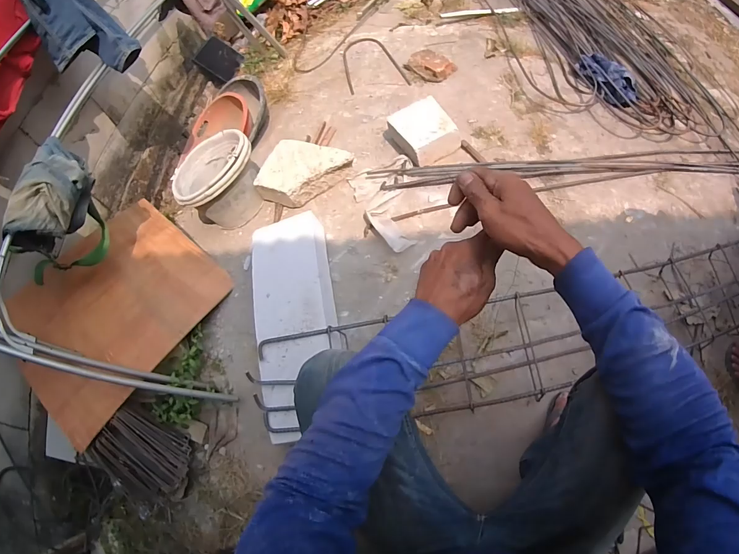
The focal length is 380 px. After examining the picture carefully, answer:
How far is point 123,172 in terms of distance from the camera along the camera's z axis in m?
1.210

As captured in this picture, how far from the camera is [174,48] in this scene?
1.320m

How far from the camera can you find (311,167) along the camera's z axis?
1.105 m

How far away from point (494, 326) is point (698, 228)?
693 millimetres

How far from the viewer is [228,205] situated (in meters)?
1.091

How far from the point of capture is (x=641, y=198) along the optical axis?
2.850ft

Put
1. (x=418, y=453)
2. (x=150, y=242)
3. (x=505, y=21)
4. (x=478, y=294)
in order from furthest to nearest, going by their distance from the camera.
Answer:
(x=505, y=21) > (x=150, y=242) > (x=418, y=453) > (x=478, y=294)

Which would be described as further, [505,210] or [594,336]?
[505,210]

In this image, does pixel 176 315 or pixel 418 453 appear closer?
pixel 418 453

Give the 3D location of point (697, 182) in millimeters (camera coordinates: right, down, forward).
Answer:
(1001, -303, 825)

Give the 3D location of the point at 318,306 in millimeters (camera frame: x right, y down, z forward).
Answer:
(-123, 70, 906)

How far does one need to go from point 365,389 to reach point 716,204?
45.82 inches

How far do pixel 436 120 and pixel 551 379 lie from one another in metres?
0.798

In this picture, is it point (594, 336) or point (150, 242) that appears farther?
point (150, 242)

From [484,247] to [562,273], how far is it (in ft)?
0.393

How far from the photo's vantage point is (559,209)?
0.935 meters

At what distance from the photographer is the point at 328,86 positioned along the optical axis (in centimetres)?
140.8

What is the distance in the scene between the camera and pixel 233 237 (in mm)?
1181

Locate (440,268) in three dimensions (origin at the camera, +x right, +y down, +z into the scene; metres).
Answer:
(0.079, -0.009, 0.420)

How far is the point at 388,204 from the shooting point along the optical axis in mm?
1078

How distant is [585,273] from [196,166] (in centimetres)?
118.1

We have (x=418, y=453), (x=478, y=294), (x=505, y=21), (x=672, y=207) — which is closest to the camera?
(x=478, y=294)

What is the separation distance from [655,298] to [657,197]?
13.60 inches
